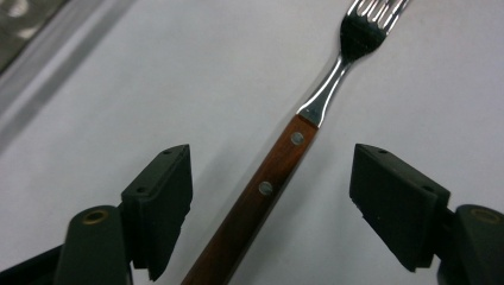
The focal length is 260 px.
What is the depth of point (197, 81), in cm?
12.9
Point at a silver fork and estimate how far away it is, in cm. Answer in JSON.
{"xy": [371, 17], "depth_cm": 13.6}
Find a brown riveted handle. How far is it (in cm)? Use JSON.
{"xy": [218, 261], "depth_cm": 11.2}
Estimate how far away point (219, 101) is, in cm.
12.8
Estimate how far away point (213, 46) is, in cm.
13.2
